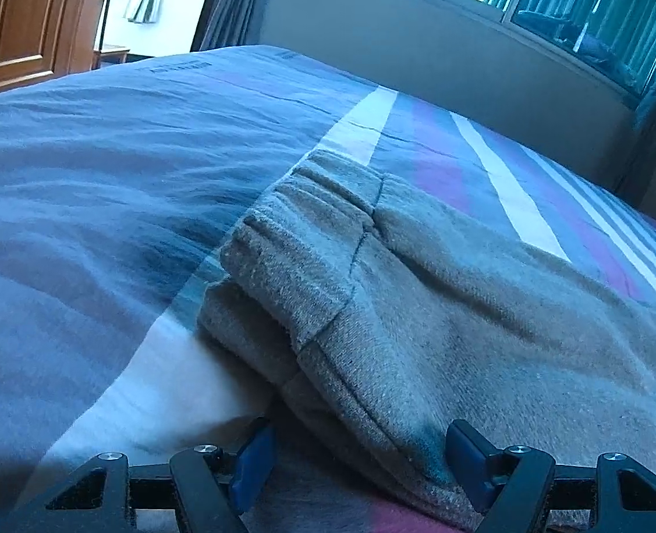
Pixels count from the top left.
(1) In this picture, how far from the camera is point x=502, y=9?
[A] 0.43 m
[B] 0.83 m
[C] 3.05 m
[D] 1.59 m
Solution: D
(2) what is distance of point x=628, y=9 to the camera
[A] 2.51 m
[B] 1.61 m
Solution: B
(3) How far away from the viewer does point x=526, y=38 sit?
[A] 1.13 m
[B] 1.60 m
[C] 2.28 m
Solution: B
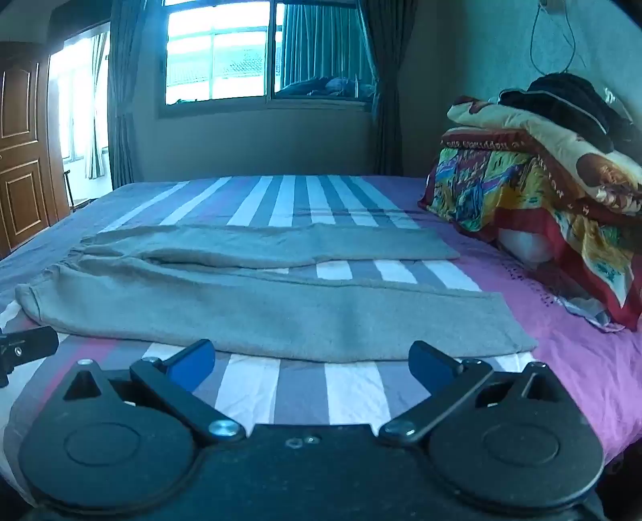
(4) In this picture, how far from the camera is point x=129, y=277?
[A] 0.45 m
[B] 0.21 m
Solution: A
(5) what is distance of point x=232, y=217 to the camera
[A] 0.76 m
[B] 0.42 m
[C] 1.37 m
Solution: A
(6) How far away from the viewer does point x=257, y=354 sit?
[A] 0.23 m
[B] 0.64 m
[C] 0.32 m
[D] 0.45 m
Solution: C
